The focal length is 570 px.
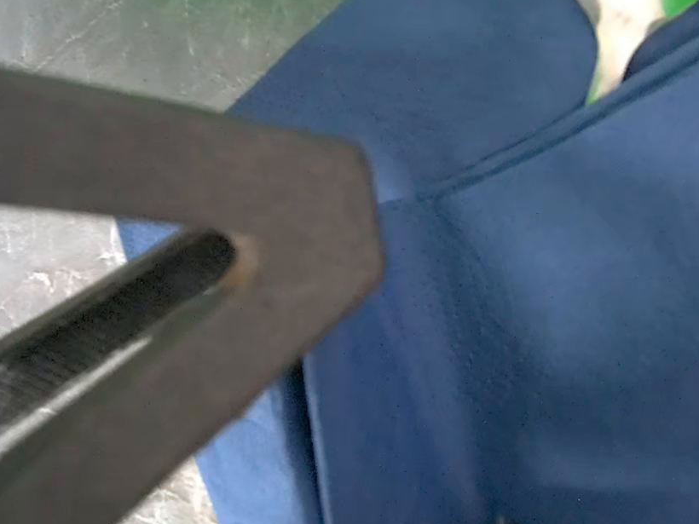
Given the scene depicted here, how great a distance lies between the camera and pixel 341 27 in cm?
11.5

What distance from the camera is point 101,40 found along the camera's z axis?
17.5 centimetres

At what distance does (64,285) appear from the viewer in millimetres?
195

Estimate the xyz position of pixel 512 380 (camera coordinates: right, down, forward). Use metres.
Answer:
(0.028, 0.019, 0.096)

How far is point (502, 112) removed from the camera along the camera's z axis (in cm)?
9.9

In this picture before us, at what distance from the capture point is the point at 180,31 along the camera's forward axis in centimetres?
15.5

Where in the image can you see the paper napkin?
(651,313)

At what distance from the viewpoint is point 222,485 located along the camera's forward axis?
0.151 m

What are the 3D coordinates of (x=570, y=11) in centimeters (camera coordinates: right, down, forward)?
(3.8, -4.0, 9.1)

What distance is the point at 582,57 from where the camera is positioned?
0.091 metres

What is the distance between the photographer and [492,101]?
101 mm
